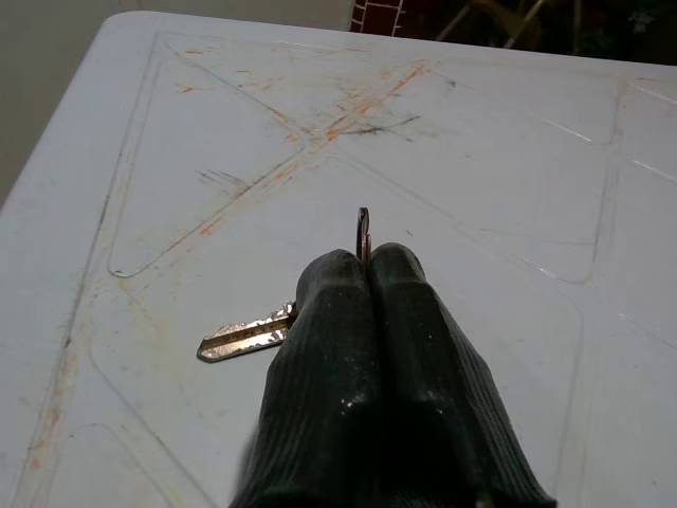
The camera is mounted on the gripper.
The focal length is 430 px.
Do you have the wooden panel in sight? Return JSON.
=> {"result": false}
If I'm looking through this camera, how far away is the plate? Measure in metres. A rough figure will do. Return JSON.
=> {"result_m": null}
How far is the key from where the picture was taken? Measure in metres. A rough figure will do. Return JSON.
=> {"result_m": 0.11}
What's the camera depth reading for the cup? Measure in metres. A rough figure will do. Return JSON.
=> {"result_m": null}
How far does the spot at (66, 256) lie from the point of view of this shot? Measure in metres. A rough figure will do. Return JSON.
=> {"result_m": 0.13}
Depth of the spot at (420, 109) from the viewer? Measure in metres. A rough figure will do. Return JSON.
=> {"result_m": 0.22}
